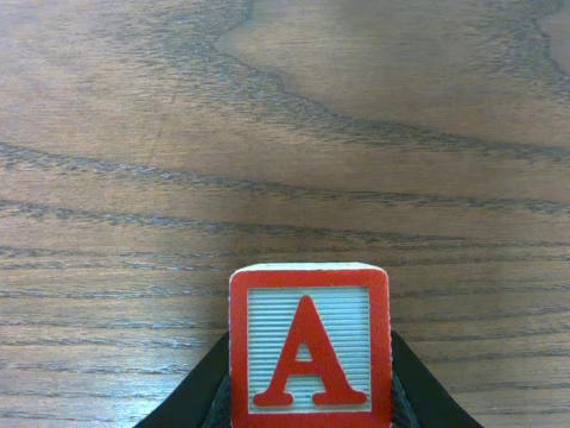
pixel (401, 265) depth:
0.10 m
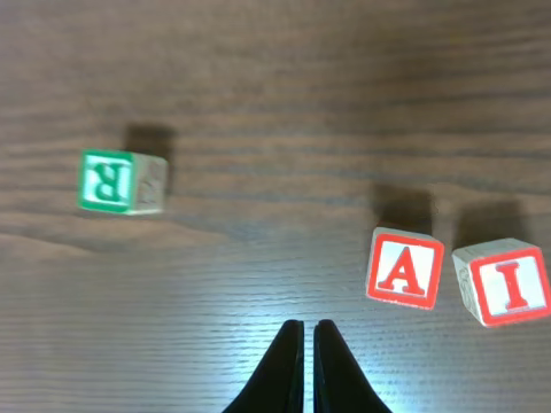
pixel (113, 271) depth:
0.23 m
